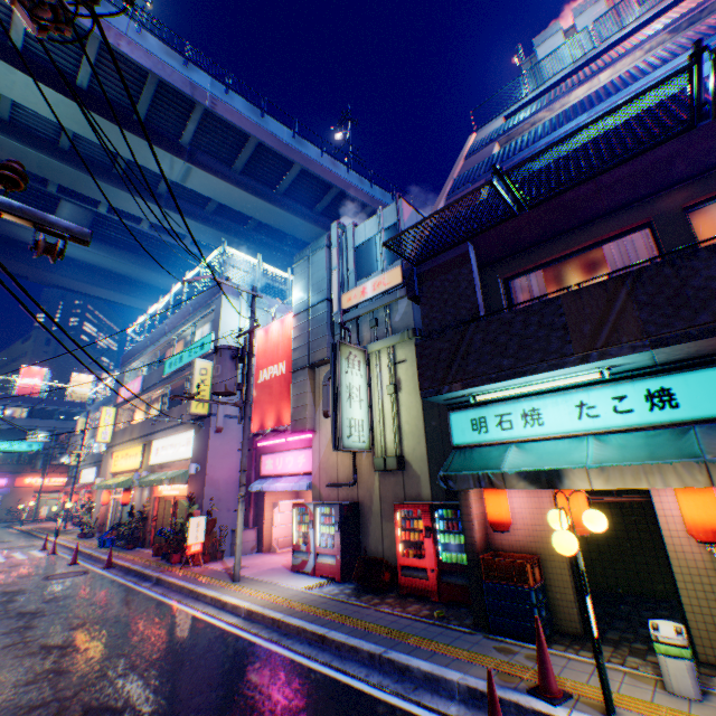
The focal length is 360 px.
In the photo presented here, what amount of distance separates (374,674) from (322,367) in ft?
32.3

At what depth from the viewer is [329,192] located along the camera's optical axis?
93.6 feet

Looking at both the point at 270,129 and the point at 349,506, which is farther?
the point at 270,129

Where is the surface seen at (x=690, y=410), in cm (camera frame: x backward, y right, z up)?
(-525, 488, -76)

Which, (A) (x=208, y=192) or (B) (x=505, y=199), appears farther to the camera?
(A) (x=208, y=192)

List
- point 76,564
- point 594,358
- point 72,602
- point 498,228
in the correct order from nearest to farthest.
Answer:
point 594,358
point 498,228
point 72,602
point 76,564

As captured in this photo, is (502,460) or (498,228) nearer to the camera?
(502,460)

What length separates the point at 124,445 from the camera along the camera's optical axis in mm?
23156

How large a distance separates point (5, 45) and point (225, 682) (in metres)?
28.9

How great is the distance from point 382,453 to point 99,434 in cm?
2340

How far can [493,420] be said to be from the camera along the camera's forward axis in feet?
23.6

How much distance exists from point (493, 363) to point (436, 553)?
4.95 metres

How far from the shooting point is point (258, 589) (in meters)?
9.77

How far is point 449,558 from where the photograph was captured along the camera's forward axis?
326 inches

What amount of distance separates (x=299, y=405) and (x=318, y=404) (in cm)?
75

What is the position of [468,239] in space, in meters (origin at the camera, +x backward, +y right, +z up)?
(-7.34, 2.26, 2.42)

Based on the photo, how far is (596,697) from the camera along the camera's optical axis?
4.41 meters

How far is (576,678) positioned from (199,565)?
1246cm

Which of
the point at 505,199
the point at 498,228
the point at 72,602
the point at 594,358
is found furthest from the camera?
the point at 72,602

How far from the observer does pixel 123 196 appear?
26141 mm

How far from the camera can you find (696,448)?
4781 mm

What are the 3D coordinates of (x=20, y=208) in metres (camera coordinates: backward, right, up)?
(-2.05, -1.93, 0.85)

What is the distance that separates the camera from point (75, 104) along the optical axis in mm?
19859
